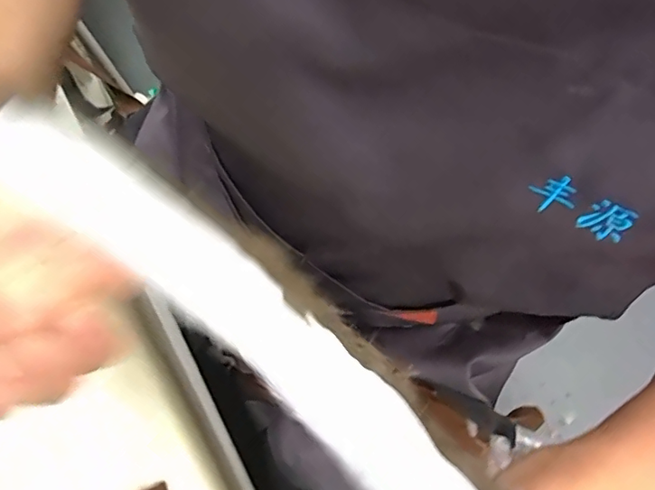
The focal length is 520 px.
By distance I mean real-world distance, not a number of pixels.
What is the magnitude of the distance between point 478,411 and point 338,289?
16.8 cm

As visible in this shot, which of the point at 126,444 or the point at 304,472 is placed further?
the point at 304,472

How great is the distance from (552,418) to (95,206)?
41.20 inches

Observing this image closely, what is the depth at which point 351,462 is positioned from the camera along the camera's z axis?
0.641ft

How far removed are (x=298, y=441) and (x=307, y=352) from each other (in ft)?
0.86

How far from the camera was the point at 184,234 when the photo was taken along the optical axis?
0.21 m

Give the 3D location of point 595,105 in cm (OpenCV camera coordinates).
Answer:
(8.7, -4.5, 16.9)

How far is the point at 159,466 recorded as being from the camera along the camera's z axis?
0.31 m

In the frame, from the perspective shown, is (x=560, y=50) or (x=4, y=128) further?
(x=4, y=128)

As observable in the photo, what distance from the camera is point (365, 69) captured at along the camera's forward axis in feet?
0.63

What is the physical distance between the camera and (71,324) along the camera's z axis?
8.94 inches

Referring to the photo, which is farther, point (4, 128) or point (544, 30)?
point (4, 128)

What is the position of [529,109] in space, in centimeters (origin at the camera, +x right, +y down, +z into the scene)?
(6.9, -4.6, 17.9)

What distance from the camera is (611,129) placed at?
0.562 ft

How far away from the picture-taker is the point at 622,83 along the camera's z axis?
0.16 m

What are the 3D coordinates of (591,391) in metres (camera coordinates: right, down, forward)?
(0.532, 0.295, 1.014)

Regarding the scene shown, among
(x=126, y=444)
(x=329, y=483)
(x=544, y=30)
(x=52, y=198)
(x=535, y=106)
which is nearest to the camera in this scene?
(x=544, y=30)

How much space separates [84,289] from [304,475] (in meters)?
0.26

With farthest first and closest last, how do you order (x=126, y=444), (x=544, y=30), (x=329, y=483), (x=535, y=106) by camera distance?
(x=329, y=483)
(x=126, y=444)
(x=535, y=106)
(x=544, y=30)

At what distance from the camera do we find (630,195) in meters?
0.18

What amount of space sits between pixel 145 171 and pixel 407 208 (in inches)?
4.21

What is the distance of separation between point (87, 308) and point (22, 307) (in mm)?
24

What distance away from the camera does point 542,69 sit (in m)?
0.17
